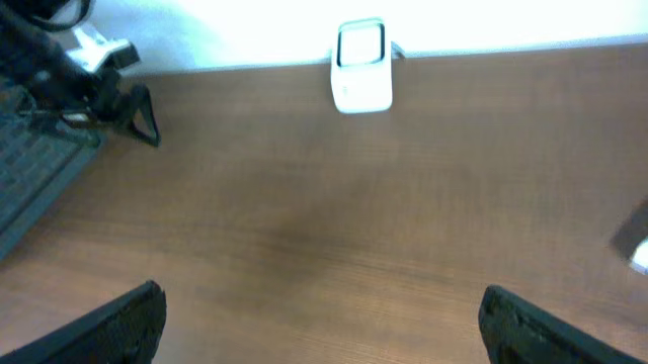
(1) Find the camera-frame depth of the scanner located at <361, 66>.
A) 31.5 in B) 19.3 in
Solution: B) 19.3 in
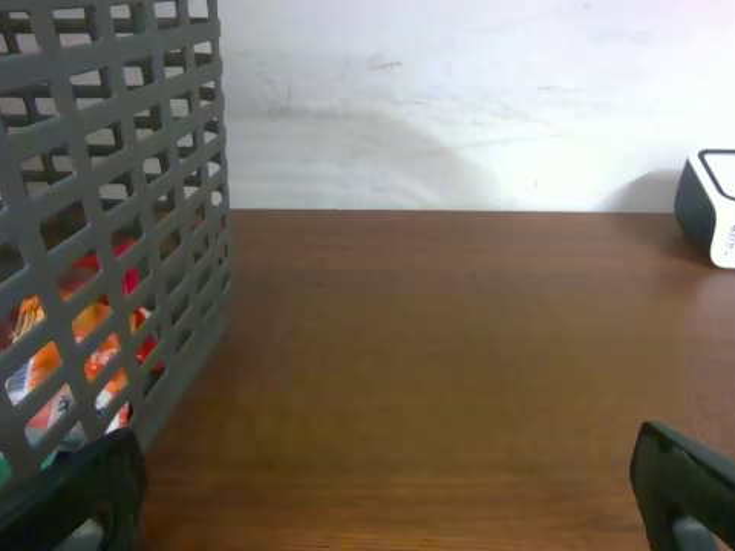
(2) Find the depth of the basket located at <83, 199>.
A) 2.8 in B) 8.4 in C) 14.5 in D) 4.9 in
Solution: B) 8.4 in
